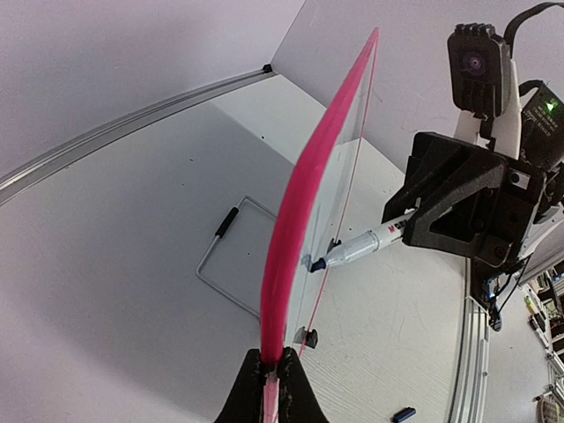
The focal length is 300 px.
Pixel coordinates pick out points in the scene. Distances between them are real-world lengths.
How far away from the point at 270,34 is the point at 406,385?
82.1 cm

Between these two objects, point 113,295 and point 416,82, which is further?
point 416,82

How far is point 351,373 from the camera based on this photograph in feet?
1.15

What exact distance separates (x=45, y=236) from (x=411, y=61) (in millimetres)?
816

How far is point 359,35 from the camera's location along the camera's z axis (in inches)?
26.44

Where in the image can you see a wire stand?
[227, 222]

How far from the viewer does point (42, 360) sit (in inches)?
8.14

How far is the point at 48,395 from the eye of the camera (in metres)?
0.19

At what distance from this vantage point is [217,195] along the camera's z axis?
43.7 cm

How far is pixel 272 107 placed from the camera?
66.3 centimetres

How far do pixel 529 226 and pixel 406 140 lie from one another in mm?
664

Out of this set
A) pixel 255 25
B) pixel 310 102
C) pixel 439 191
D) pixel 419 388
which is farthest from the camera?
pixel 310 102

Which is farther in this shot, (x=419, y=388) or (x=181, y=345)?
(x=419, y=388)

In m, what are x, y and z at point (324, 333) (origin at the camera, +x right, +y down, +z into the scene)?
(0.067, 0.170, 0.374)

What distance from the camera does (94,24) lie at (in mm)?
290

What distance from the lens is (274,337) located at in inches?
2.68

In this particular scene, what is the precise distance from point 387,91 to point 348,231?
43.0cm

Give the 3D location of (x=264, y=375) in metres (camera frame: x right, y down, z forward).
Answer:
(-0.003, 0.049, 0.078)
